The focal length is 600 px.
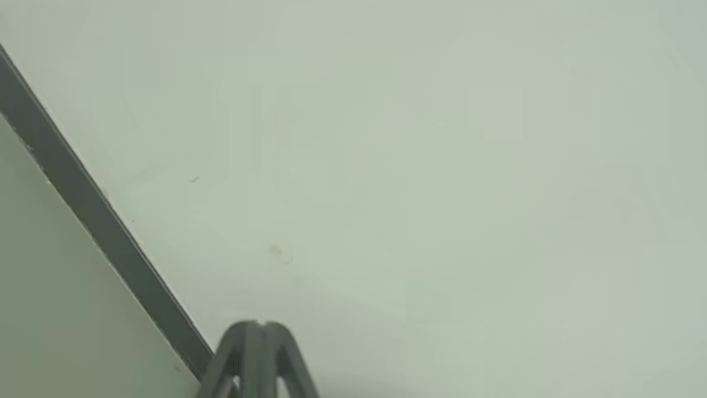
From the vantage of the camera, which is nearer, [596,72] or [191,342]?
[596,72]

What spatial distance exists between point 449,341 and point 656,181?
0.281 metres

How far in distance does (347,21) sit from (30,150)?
1.311ft

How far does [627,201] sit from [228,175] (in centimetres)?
41.5

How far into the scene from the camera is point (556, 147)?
0.631 meters

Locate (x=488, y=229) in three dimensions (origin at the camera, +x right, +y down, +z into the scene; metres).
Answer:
(0.146, 0.036, 0.679)

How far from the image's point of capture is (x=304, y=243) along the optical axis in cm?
71.2

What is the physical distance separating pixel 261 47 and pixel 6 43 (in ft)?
0.942

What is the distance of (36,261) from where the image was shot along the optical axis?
0.638 metres

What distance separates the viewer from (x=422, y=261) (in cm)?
70.5

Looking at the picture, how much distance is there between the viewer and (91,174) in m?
0.701

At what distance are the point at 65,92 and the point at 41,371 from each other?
0.314m

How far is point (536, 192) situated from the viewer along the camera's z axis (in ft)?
2.147

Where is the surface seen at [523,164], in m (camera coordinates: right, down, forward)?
(0.169, -0.030, 0.643)

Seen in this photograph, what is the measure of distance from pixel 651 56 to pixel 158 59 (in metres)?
0.458

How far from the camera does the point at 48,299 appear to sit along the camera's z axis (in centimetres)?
63.5

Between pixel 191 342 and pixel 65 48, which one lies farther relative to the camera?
pixel 191 342

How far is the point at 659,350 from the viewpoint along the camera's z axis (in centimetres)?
72.1

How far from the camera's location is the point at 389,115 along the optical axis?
633mm

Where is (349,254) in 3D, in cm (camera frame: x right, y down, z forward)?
(-0.1, 6.6, 71.3)

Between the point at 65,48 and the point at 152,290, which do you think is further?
the point at 152,290
